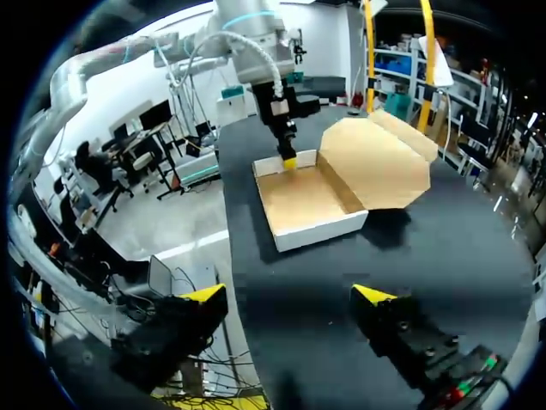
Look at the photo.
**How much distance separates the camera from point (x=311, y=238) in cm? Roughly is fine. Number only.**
25

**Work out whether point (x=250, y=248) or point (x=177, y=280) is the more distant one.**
point (x=177, y=280)

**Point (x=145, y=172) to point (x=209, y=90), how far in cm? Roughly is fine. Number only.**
171

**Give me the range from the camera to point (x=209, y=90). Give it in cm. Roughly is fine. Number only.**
240

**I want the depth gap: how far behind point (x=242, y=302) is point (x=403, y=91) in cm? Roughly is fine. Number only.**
164

